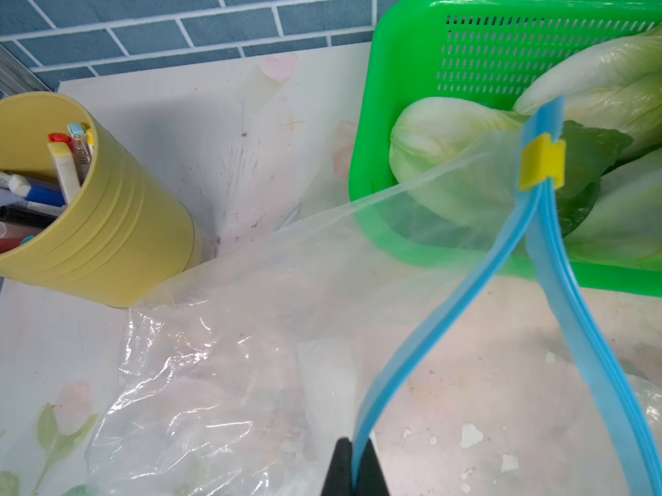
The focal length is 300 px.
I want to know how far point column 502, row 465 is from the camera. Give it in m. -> Point column 502, row 465 sits about 0.233m away.
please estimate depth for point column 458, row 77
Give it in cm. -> Point column 458, row 77 sits about 34.0cm away.
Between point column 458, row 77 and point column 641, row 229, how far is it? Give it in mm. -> approx 230mm
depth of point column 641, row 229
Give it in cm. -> Looks like 19.4cm.
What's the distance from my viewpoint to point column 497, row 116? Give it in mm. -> Point column 497, row 116 sits about 239mm away.
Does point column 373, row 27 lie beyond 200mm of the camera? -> yes
